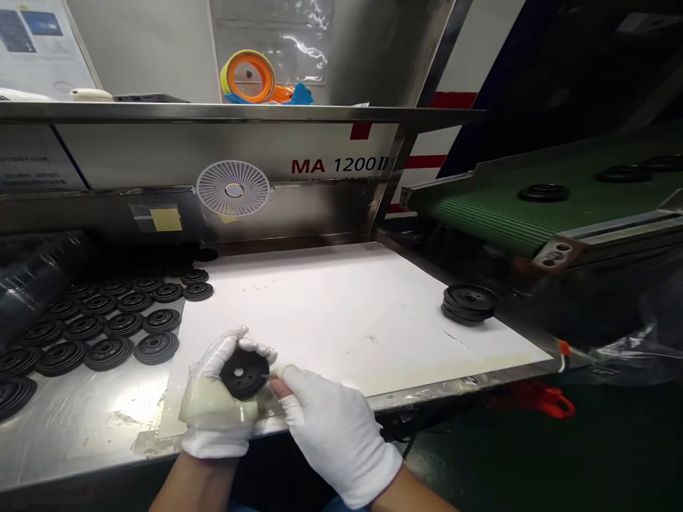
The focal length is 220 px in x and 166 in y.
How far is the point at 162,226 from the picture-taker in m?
0.501

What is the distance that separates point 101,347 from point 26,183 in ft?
1.893

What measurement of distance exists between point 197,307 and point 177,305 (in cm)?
4.4

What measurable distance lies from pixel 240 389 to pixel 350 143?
764mm

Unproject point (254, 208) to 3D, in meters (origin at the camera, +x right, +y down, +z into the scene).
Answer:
(-0.193, -0.140, 0.464)

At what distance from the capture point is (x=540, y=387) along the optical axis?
1.548 ft

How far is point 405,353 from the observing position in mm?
396

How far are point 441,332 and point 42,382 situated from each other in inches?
24.35

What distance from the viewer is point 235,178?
39.2cm

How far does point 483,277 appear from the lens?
109.7 cm

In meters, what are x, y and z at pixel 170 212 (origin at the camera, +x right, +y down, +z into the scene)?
(-0.451, -0.154, 0.487)

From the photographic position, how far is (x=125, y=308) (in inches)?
12.89

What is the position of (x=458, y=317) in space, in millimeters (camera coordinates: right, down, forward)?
(190, 143, 479)

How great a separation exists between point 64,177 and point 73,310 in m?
0.430

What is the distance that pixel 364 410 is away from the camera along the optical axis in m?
0.251

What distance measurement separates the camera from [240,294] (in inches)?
17.30

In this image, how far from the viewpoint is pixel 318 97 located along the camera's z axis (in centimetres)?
52.3
